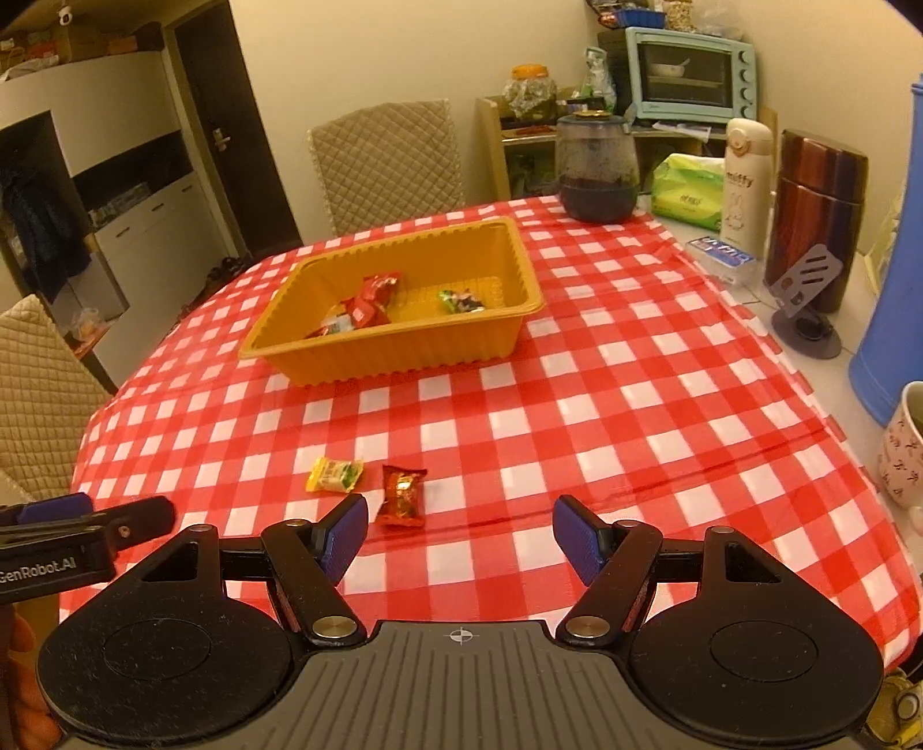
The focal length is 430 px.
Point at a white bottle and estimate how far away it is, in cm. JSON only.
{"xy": [747, 179], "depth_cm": 38.9}
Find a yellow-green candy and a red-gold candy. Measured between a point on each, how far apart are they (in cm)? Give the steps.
Yellow-green candy: pixel (334, 474), depth ≈ 30.8 cm
Red-gold candy: pixel (402, 496), depth ≈ 27.7 cm
Difference across the image ≈ 5.6 cm
Depth difference = 30.8 - 27.7 = 3.1 cm
Straight-line distance = √(difference across the image² + depth difference²) = √(5.6² + 3.1²) = 6.4 cm
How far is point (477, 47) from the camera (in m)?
1.049
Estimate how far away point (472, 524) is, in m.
0.270
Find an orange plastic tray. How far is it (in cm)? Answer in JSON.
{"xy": [403, 345], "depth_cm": 36.1}
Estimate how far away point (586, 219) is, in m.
0.578
